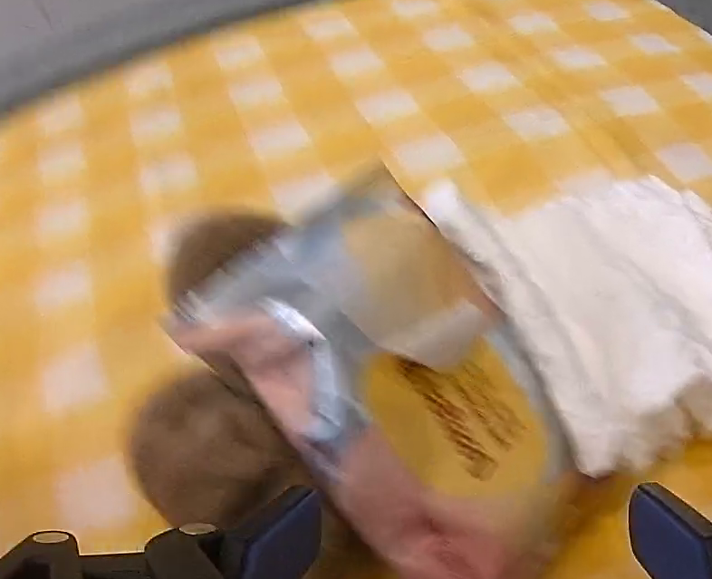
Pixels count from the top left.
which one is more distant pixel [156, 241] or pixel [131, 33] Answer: pixel [131, 33]
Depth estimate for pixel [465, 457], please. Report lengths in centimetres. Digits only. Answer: 18
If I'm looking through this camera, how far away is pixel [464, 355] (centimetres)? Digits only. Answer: 19
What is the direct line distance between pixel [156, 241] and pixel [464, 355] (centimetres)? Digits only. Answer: 18
